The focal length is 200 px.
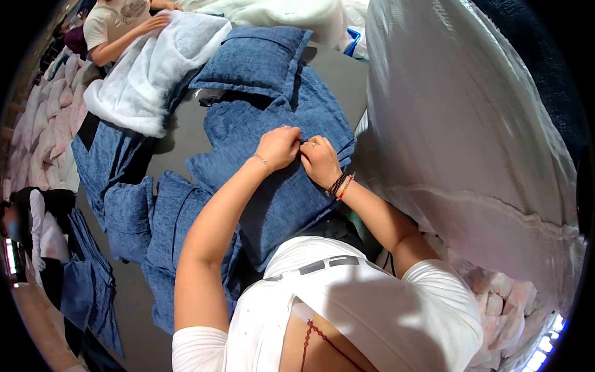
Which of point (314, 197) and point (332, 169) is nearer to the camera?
point (332, 169)

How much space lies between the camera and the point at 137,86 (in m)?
0.446

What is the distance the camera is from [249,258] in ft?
1.489

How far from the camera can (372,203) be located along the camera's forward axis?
0.377 meters

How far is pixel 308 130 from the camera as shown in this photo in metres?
0.561

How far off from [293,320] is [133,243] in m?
0.575

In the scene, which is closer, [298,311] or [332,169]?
[298,311]

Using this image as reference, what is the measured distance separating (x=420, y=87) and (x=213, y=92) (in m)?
0.609

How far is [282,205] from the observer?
42.3cm

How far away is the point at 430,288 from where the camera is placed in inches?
6.34

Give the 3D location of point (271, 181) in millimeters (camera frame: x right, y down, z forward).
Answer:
(-55, -9, 417)

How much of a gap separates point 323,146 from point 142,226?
571mm

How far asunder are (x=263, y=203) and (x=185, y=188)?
0.786ft

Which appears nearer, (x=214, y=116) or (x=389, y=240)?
(x=389, y=240)

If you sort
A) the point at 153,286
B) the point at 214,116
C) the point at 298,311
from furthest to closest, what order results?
the point at 214,116 → the point at 153,286 → the point at 298,311

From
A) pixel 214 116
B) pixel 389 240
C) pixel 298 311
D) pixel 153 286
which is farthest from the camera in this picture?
pixel 214 116

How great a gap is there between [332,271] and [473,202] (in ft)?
0.632

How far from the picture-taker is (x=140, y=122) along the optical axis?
0.467 m

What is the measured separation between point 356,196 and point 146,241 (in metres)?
0.621

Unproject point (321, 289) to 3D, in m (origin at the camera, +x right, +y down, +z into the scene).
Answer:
(0.029, 0.122, 0.207)

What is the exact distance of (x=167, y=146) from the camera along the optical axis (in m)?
0.566

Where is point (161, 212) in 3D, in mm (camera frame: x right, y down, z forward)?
(-366, 68, 431)

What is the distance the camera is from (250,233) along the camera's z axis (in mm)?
441
